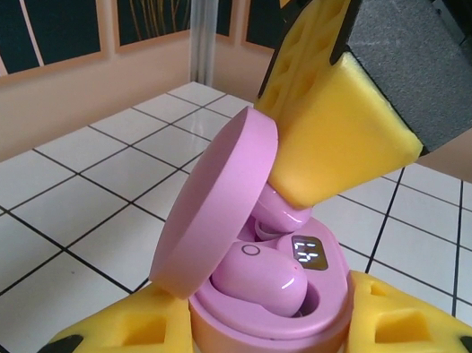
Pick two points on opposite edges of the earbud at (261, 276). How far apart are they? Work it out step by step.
Actual span ≈ 1.2 cm
Edges: (252, 302), (272, 249)
Span in pixels = √((272 - 252)² + (302 - 249)²) = 57 px
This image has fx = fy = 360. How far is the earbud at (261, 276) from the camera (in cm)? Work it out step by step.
Depth = focal length · actual span / span in pixels = 360 · 1.2 / 57 = 7.6 cm
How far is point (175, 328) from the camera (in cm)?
6.6
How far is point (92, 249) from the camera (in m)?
0.394
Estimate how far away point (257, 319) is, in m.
0.069
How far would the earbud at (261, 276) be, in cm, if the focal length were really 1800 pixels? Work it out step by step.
Depth = focal length · actual span / span in pixels = 1800 · 1.2 / 57 = 37.9 cm
